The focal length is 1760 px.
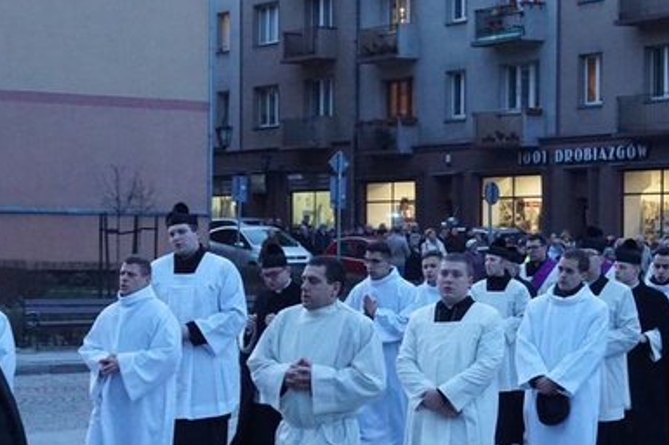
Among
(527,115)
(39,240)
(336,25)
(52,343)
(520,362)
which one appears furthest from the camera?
(336,25)

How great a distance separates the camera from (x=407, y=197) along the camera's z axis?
55370 millimetres

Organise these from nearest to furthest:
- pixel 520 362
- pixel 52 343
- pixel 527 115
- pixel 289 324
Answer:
pixel 289 324 < pixel 520 362 < pixel 52 343 < pixel 527 115

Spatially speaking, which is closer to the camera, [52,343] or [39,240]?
[52,343]

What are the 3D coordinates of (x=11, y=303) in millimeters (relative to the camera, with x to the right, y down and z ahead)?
(-5816, 1453, 31489)

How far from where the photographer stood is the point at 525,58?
50.7m

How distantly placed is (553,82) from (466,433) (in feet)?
133

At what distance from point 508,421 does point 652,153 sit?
30313 mm

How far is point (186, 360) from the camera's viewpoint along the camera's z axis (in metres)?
12.2

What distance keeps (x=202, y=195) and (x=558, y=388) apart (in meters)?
32.1

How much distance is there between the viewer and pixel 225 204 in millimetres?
64068

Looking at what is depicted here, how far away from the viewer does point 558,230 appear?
4964cm

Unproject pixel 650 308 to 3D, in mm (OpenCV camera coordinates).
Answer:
(2498, 680, 13887)

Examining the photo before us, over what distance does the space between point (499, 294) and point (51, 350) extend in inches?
526

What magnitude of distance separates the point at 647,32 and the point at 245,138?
1995cm

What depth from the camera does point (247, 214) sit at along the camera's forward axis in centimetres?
6250

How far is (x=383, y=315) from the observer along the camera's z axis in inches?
595

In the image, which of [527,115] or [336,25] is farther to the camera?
[336,25]

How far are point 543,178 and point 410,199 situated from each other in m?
6.31

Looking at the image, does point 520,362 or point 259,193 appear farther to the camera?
point 259,193

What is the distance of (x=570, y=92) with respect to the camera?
4914 cm

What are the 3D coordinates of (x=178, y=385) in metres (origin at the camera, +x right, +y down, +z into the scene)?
(-1.07, 1.11, 11.94)

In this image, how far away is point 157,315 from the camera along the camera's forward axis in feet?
37.0
